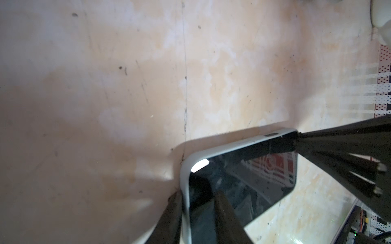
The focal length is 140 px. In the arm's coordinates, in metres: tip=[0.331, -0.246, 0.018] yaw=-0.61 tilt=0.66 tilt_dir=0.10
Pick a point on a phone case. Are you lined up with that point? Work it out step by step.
Phone case: at (184, 179)
Where the gripper would land if it went straight down: (197, 200)
Gap right in the picture ≈ -0.009 m
Gap up in the picture ≈ 0.015 m
Picture right, in the arm's axes = (cos(yaw), sin(yaw)) = (cos(-0.61), sin(-0.61)) = (0.820, -0.573)
Picture up, in the arm's axes = (-sin(yaw), cos(yaw)) = (0.573, 0.820)
Move = gap right × picture right + gap up × picture up = -0.009 × (0.820, -0.573) + 0.015 × (0.573, 0.820) = (0.001, 0.017) m
Goal = tip + move = (0.331, -0.246) + (0.001, 0.017) = (0.332, -0.229) m
Distance to move = √(0.001² + 0.017²) = 0.017 m
Lined up (within 0.02 m)? 0.017 < 0.02, so yes
